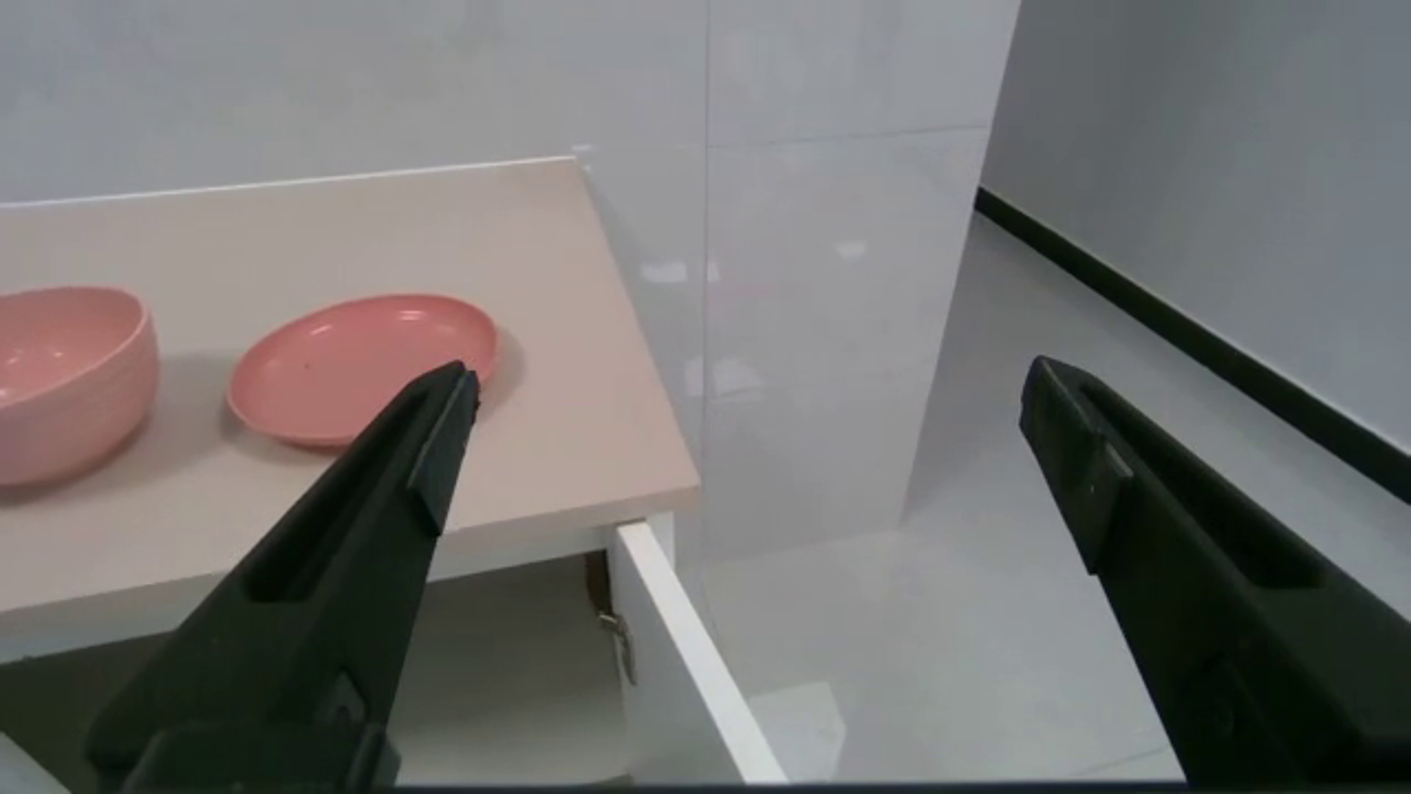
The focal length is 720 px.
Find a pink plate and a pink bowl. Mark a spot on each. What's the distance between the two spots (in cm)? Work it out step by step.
Pink plate: pixel (320, 376), depth: about 47.5 cm
Pink bowl: pixel (76, 329), depth: about 46.0 cm
Offset in the image plane: about 15.1 cm
Depth offset = 47.5 - 46.0 = 1.5 cm
Straight-line distance = sqrt(offset in the image plane^2 + depth offset^2) = sqrt(15.1^2 + 1.5^2) = 15.2 cm
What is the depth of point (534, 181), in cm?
71.3
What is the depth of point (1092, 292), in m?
1.730
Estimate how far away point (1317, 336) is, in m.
1.389
